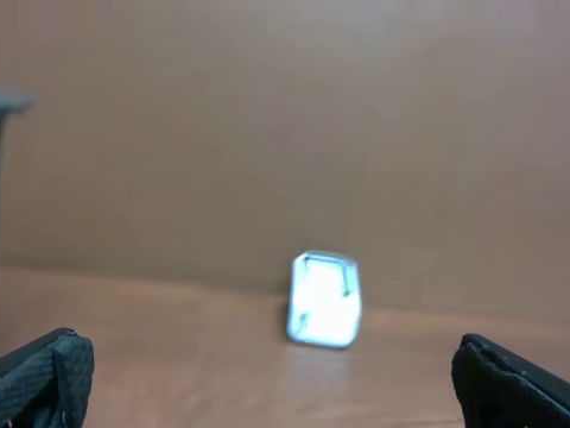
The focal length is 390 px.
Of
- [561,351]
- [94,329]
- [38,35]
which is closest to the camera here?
[94,329]

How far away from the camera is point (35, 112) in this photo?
572 millimetres

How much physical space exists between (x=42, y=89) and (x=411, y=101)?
564mm

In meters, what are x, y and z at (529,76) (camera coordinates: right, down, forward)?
(0.375, -0.211, 0.606)

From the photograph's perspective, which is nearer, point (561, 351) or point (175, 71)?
point (175, 71)

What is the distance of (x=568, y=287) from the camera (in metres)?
0.711

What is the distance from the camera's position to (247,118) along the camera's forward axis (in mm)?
593

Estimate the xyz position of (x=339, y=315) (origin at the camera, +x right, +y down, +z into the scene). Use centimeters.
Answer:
(7.2, 13.6, 51.9)

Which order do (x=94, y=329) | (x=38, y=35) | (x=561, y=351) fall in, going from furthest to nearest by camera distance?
1. (x=561, y=351)
2. (x=38, y=35)
3. (x=94, y=329)

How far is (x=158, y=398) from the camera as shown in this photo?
15.29 inches

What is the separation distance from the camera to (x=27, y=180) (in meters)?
0.597

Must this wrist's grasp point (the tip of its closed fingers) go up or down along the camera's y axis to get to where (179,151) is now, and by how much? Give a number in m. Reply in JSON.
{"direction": "up", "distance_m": 0.132}

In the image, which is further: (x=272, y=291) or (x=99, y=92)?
(x=272, y=291)

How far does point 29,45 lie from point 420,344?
28.54 inches

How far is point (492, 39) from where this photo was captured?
0.587 metres

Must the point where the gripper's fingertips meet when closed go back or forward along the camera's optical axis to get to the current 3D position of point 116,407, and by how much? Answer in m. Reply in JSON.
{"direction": "forward", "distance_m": 0.274}

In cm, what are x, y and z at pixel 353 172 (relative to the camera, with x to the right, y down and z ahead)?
(10.9, -6.6, 62.7)

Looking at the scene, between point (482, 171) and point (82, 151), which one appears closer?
point (82, 151)

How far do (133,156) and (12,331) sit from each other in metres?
0.291

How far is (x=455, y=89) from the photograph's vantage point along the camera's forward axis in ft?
1.979

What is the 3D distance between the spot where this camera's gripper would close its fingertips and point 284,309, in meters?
0.532

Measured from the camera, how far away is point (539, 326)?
2.268 feet

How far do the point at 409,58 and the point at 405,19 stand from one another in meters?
0.055

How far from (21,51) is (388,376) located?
0.686m

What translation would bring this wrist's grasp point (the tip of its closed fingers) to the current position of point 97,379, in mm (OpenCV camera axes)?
(-195, 143, 305)

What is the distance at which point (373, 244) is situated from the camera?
2.174ft

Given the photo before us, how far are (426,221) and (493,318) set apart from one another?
0.718 ft
